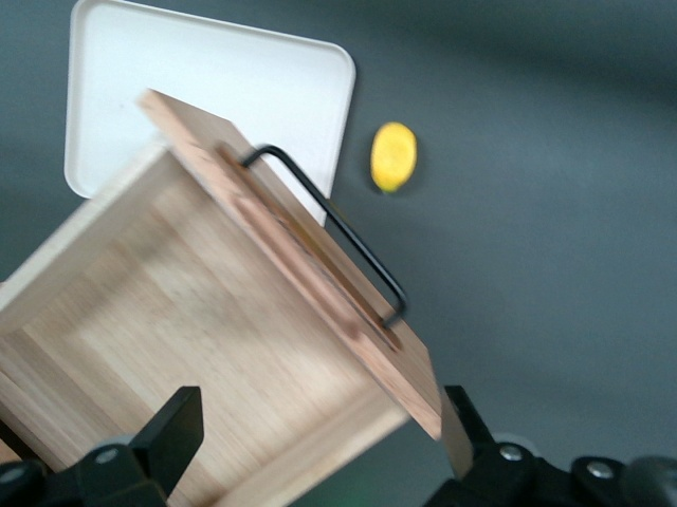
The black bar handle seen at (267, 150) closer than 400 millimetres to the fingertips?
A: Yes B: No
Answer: A: Yes
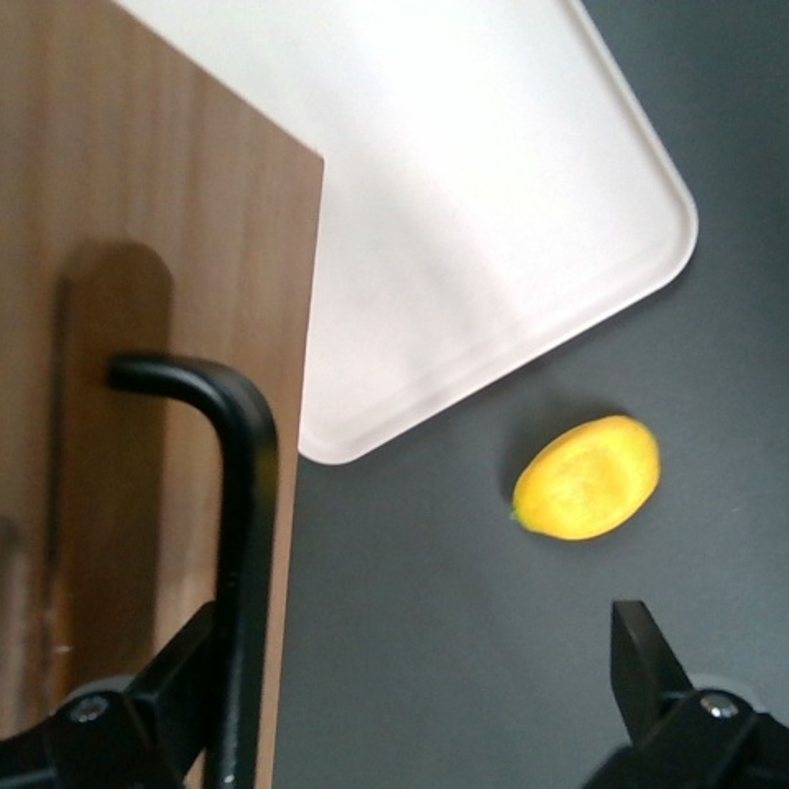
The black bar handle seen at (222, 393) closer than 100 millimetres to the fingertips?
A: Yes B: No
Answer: A: Yes
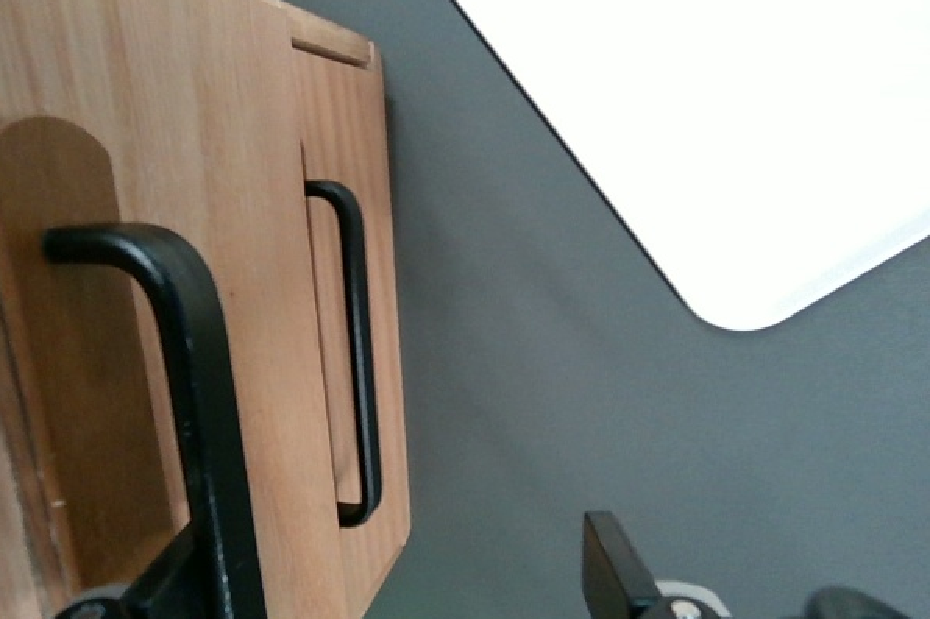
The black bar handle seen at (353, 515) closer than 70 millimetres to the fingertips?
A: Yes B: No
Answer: B: No
